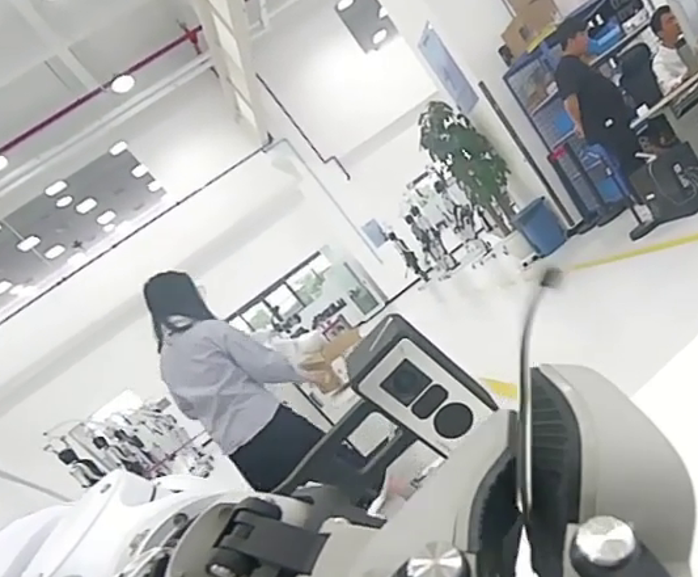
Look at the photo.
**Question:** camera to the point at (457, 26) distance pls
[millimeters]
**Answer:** 4544

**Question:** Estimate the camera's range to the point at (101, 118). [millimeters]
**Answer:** 7522

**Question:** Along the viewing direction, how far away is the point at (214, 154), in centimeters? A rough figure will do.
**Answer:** 751

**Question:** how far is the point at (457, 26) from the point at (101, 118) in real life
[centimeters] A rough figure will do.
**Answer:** 437

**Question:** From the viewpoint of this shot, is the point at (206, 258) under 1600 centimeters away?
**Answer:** yes

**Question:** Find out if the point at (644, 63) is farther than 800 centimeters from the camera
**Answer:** no

